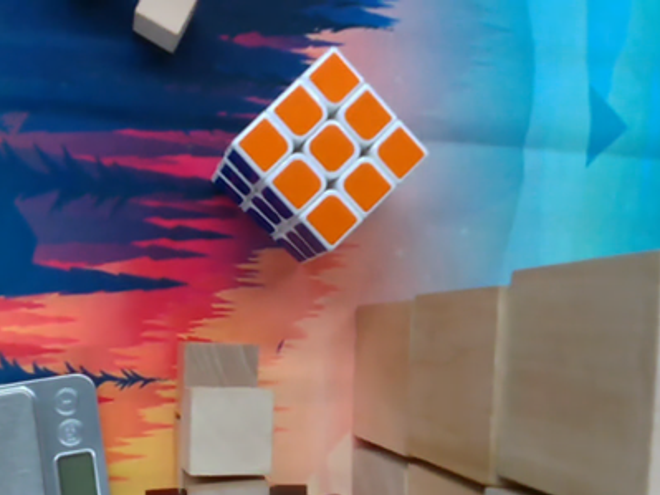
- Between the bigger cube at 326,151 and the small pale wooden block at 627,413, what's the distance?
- 14.9 cm.
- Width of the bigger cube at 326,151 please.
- 7.1 cm.
